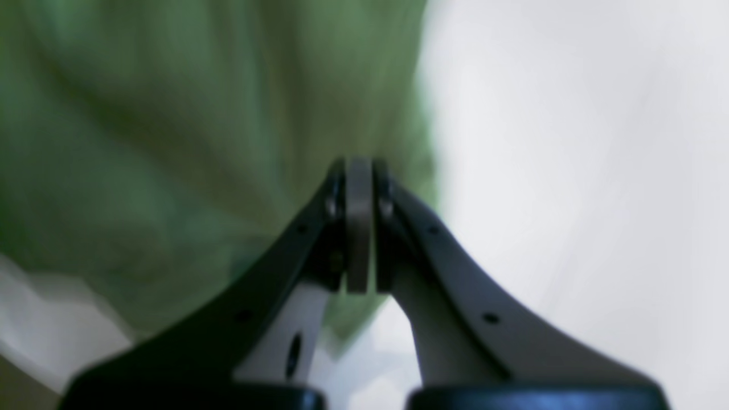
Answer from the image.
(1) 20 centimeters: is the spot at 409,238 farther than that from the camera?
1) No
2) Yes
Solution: 1) No
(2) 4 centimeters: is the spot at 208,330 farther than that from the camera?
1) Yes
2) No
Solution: 1) Yes
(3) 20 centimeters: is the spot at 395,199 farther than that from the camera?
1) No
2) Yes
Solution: 1) No
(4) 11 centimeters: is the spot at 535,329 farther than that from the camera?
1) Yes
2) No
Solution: 2) No
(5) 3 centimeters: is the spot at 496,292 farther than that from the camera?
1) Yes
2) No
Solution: 1) Yes
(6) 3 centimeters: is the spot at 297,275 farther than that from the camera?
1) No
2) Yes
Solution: 2) Yes
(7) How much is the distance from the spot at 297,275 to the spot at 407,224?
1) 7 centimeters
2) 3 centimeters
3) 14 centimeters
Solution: 2) 3 centimeters
